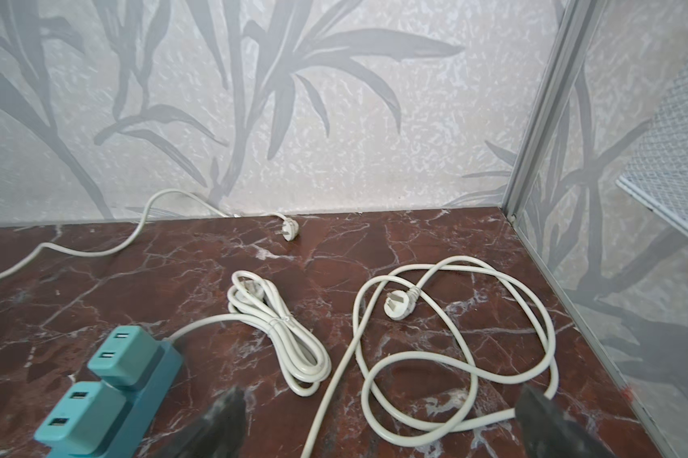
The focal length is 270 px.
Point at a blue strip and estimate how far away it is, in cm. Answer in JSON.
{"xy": [160, 369], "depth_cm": 28.7}
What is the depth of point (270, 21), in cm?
38.2
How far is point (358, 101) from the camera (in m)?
0.453
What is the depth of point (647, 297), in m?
0.324
